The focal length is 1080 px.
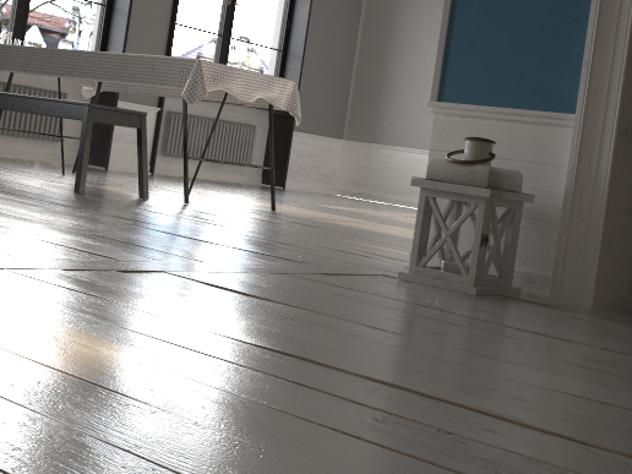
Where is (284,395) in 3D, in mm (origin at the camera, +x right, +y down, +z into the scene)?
(-44, 221, 1549)

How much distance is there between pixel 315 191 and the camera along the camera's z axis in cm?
1137

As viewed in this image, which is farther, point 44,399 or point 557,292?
point 557,292

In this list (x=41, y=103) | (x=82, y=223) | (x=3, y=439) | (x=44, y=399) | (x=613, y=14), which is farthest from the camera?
(x=41, y=103)

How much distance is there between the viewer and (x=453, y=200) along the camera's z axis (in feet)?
11.0

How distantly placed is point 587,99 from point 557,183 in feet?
0.94

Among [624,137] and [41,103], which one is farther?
[41,103]

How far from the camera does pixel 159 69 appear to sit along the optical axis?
5964mm

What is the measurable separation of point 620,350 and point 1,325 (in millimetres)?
1415

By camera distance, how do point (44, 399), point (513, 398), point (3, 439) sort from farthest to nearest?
point (513, 398) → point (44, 399) → point (3, 439)

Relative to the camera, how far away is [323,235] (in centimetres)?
494

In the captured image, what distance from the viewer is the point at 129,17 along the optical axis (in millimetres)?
9107

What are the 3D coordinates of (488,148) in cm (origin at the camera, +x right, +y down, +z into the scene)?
(54, -28, 338)

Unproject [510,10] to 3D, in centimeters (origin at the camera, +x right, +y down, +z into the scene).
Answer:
(65, -76, 359)

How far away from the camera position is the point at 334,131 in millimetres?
11513

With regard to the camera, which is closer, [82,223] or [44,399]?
[44,399]

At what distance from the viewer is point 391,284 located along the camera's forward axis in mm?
3241

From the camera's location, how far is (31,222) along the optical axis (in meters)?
3.54

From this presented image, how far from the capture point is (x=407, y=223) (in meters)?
7.34

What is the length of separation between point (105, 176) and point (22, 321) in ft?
19.9

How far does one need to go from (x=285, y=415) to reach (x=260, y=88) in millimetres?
4869

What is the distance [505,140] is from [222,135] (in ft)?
23.3

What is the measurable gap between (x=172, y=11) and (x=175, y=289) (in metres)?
7.41
